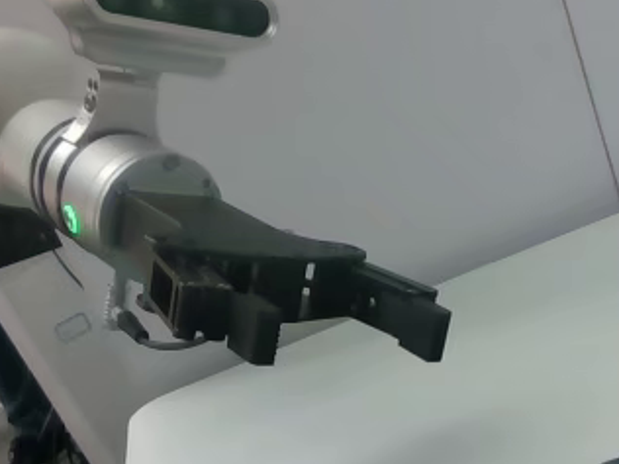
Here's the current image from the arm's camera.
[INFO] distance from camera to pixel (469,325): 77.9 cm
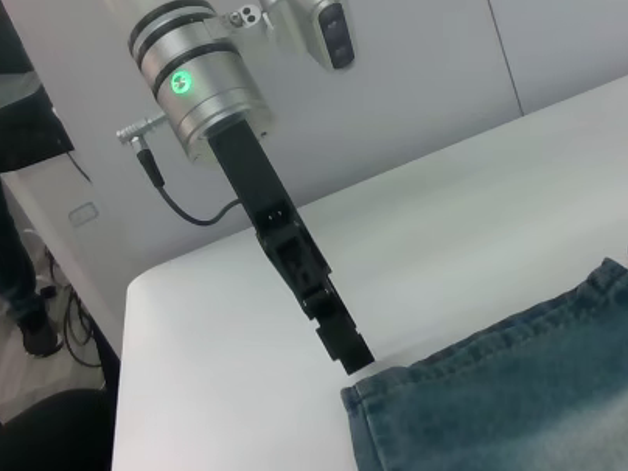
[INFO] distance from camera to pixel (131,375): 68.1 cm
